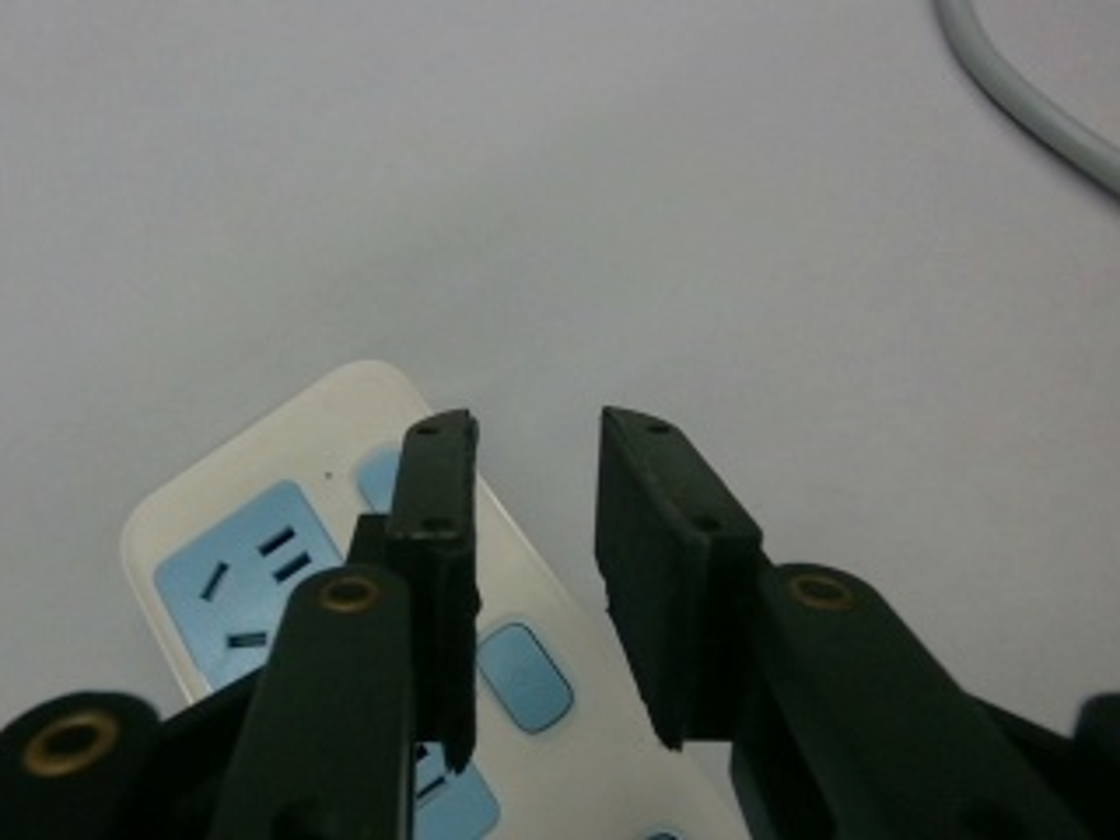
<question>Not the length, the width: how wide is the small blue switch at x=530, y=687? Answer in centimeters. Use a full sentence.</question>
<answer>The width of the small blue switch at x=530, y=687 is 1.2 centimeters.</answer>
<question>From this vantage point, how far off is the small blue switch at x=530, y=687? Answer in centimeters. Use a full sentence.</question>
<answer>The distance from the camera to the small blue switch at x=530, y=687 comes out to 13.5 centimeters.</answer>
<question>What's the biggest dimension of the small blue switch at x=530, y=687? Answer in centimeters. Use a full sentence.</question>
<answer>The longest side of the small blue switch at x=530, y=687 is approximately 1.8 centimeters.</answer>
